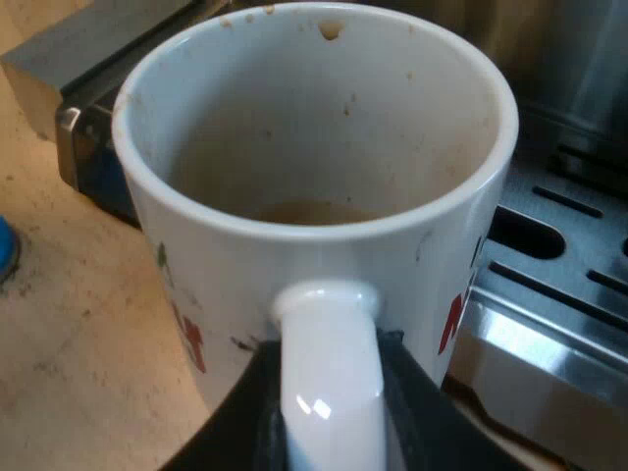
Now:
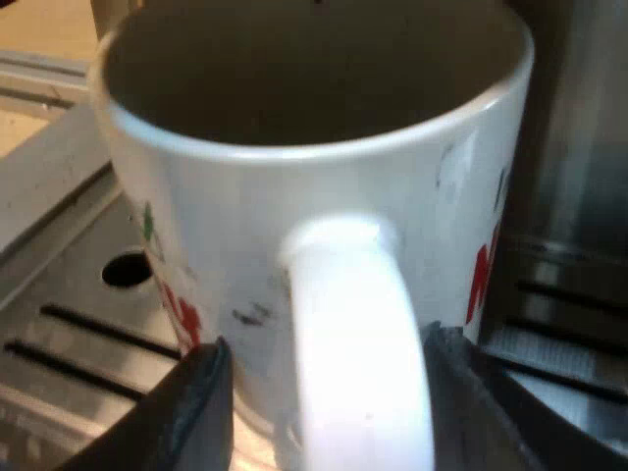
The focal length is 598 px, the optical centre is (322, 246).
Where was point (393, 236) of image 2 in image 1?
moved
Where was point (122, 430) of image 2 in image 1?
on the gripper
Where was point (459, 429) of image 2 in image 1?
on the gripper
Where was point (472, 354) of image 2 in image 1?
on the gripper
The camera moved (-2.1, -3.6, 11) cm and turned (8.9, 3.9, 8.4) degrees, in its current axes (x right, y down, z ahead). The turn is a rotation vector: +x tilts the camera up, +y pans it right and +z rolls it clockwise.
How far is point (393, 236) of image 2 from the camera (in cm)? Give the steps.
Match in image 1: it moved, so can't triangulate
Estimated depth ≈ 10.7 cm
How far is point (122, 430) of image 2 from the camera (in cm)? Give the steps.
Match in image 1: it moves with the camera, so can't triangulate
Estimated depth ≈ 8.1 cm
